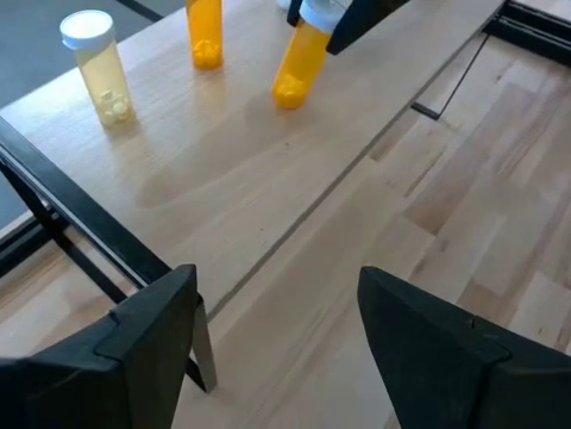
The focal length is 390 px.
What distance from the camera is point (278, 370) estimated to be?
0.300 meters

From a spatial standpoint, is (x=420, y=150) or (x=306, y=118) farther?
(x=420, y=150)

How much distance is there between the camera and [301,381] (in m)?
0.297

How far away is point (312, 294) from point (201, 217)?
0.169 metres

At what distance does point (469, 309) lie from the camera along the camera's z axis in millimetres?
348

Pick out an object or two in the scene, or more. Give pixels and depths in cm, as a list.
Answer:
- pale yellow bottle (100, 66): 19.7 cm
- held orange bottle (300, 60): 22.7 cm

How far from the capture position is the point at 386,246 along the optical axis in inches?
14.76

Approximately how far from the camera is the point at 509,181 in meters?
0.437

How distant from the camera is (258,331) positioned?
31.5cm

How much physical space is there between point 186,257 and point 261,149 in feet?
0.268

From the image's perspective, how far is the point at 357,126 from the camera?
0.812ft

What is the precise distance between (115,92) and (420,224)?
0.992ft

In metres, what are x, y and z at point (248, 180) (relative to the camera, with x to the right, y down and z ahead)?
(-0.021, -0.019, 0.215)

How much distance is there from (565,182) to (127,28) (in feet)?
6.925

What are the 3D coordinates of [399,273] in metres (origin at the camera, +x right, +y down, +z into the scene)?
(0.102, 0.053, 0.360)

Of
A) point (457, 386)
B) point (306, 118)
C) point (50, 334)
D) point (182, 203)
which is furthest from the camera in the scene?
point (50, 334)

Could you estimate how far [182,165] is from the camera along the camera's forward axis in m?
0.218

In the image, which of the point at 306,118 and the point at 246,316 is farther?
the point at 246,316
